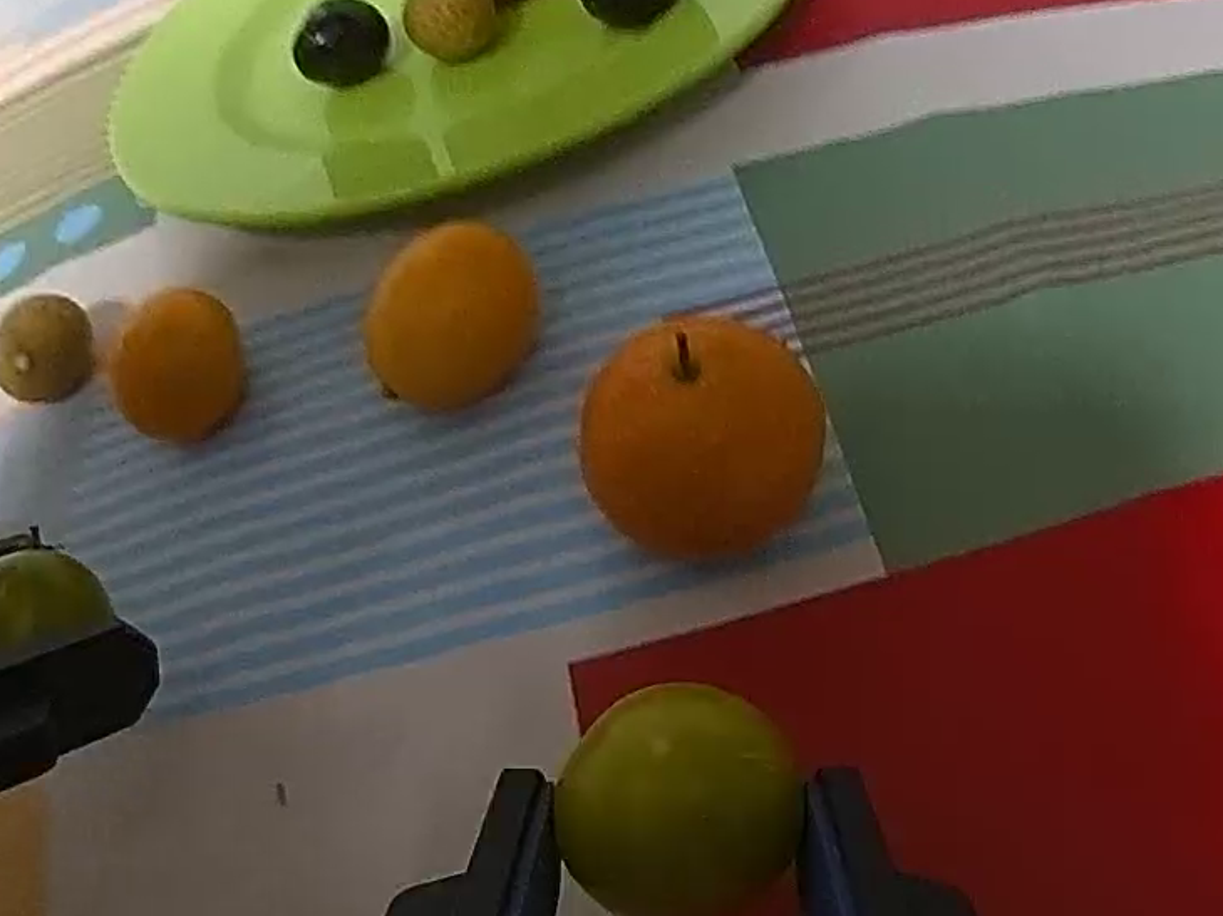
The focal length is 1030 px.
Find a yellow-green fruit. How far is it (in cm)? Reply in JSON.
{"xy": [42, 347], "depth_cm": 21.8}
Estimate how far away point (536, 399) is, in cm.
20.2
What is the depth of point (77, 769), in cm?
17.7
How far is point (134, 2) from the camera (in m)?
0.330
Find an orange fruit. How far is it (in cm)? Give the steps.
Location: (704, 422)
Edge pixels: (578, 437), (823, 437)
Size in the image = 823 - 578 = 245 px
Physical size ≈ 3.8 cm
Distance = focal length * physical size / size in the image = 1030 * 3.8 / 245 = 16.0 cm
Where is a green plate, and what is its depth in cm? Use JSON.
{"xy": [220, 128], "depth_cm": 26.2}
